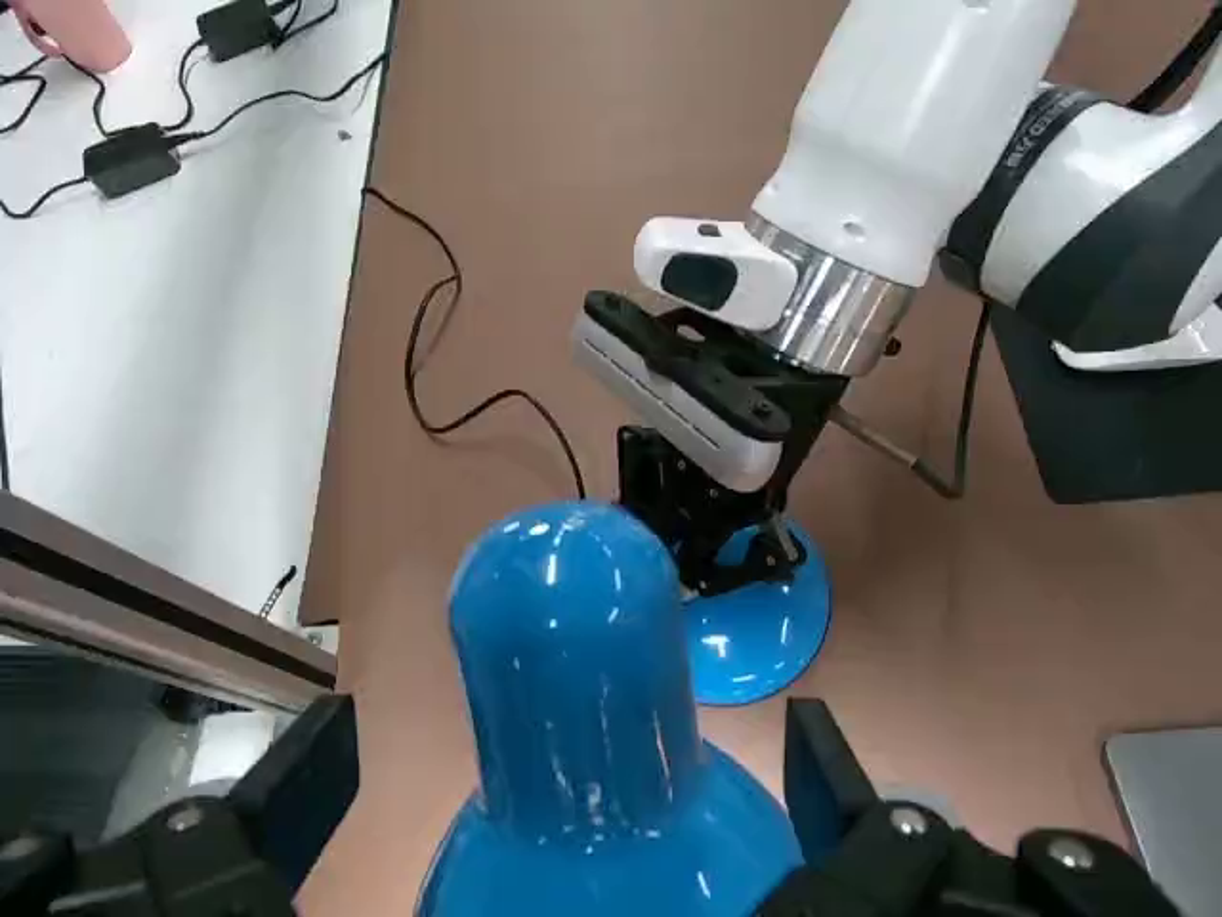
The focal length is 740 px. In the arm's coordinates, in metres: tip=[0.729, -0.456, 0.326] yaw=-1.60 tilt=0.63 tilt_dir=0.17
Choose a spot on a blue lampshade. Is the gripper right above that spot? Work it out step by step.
Blue lampshade: pixel (575, 686)
Spot straight below the gripper: (575, 709)
Offset right in the picture ≈ 0.002 m
Offset up in the picture ≈ 0.002 m
Picture right, in the arm's axes = (cos(yaw), sin(yaw)) = (cos(-1.60), sin(-1.60)) = (-0.029, -1.000)
Picture up, in the arm's axes = (-sin(yaw), cos(yaw)) = (1.000, -0.029)
Move = offset right * picture right + offset up * picture up = 0.002 * (-0.029, -1.000) + 0.002 * (1.000, -0.029) = (0.002, -0.002) m
Goal = tip + move = (0.729, -0.456) + (0.002, -0.002) = (0.731, -0.458) m
Length of the move = sqrt(0.002^2 + (-0.002)^2) = 0.003 m
Lined up (within 0.02 m)? 0.003 < 0.02, so yes
